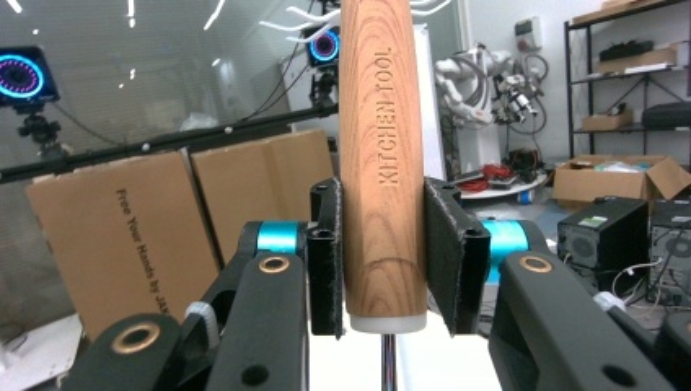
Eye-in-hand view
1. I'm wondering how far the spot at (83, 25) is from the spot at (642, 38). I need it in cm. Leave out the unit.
366
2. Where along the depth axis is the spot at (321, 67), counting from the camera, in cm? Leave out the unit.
127
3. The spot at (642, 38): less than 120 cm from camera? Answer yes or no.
No
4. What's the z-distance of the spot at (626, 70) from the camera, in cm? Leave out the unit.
241
